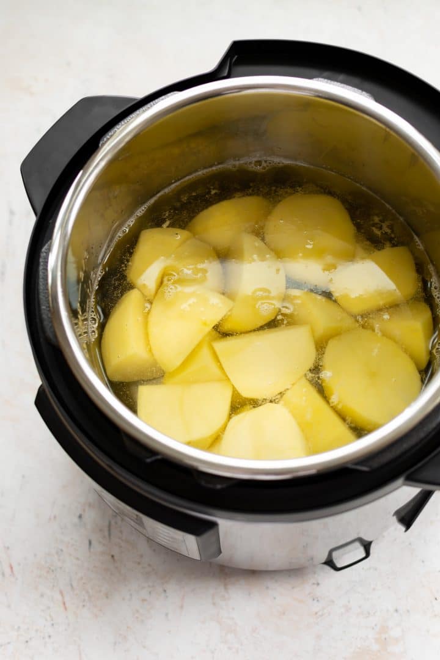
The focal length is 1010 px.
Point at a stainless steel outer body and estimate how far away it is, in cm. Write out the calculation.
Pixel: (276, 534)
Endpoints: (129, 523), (395, 523)
Size in pixels = 395 - 129 = 266 px
True size: about 17.6 cm
Distance from the camera = focal length * true size / size in pixels = 1010 * 17.6 / 266 = 66.8 cm
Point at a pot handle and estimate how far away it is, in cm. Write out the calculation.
Pixel: (130, 500)
Endpoints: (35, 404), (210, 560)
Size in pixels = sqrt((210 - 35)^2 + (560 - 404)^2) = 234 px
True size: about 14.9 cm
Distance from the camera = focal length * true size / size in pixels = 1010 * 14.9 / 234 = 64.3 cm
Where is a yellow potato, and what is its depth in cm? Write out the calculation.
Pixel: (266, 360)
Endpoints: (224, 369), (314, 348)
Size in pixels = sqrt((314 - 224)^2 + (369 - 348)^2) = 92 px
True size: about 6.5 cm
Distance from the camera = focal length * true size / size in pixels = 1010 * 6.5 / 92 = 71.4 cm
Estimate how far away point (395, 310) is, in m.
0.746
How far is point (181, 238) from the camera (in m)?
0.771
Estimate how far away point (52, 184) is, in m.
0.687
